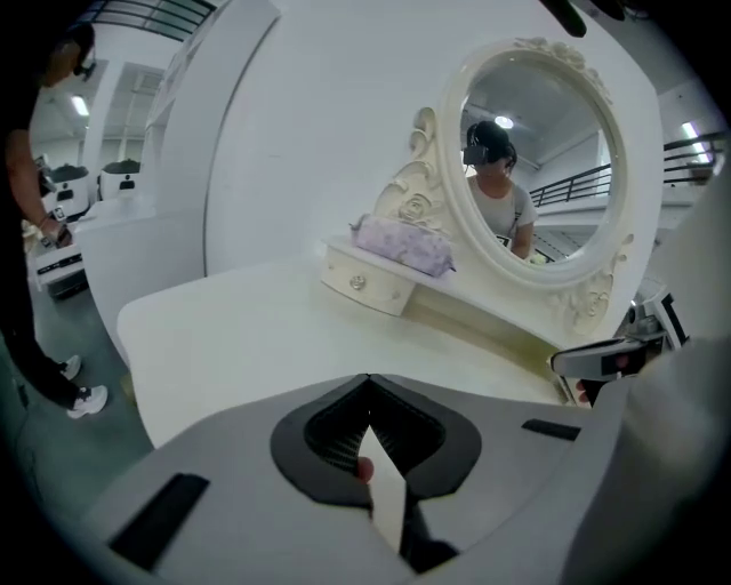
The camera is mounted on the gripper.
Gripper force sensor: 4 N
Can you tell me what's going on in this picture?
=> A gripper is held in front of a white vanity table with an ornate oval mirror and a purple tissue-pack-like item on its ledge, while a person in dark clothes stands off to the left.
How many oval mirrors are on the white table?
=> There is one oval mirror.
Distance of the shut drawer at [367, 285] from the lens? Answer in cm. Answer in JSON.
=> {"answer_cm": 28.8}
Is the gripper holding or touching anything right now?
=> Nothing that I can clearly see.
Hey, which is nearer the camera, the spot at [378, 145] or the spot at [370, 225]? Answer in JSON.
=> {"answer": "spot at [370, 225]"}
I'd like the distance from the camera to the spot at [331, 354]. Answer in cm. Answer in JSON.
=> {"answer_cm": 18.6}
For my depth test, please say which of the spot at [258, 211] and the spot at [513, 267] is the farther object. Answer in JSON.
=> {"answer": "spot at [258, 211]"}
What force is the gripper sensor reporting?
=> The gripper force sensor reads 4 N.
